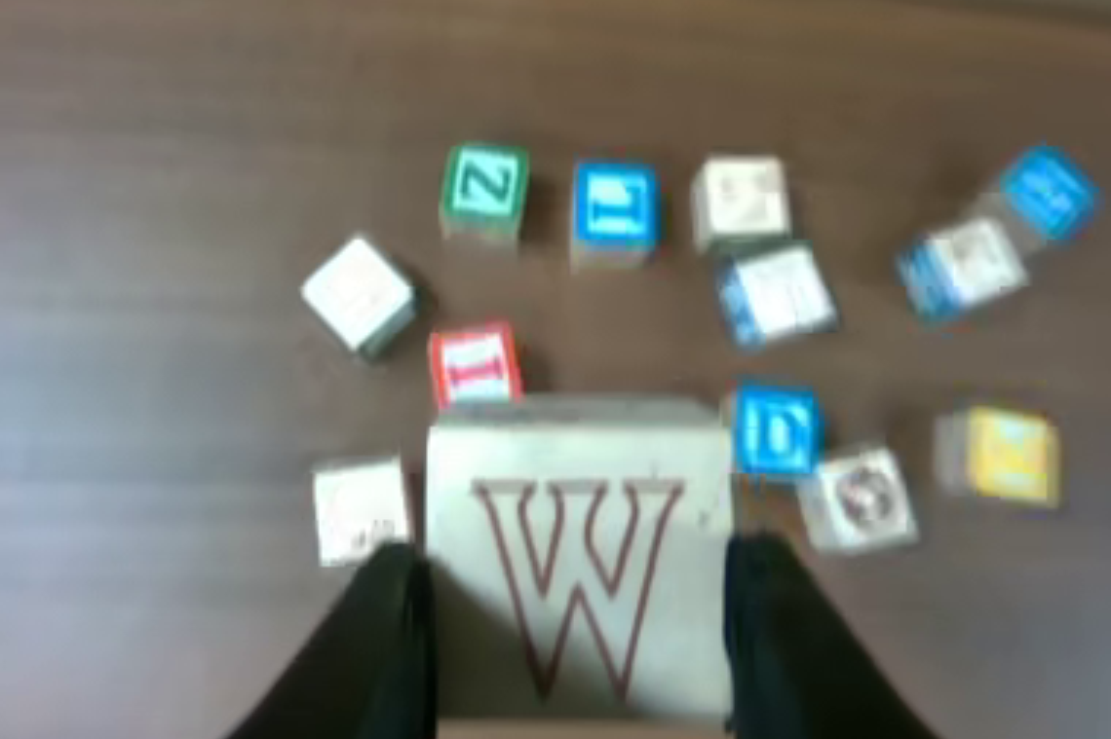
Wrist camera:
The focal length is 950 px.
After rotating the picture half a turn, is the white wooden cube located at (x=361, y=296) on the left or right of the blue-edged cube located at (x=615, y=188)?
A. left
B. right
B
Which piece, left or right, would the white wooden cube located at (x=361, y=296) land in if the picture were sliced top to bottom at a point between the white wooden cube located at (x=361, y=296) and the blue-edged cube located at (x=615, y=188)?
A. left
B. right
A
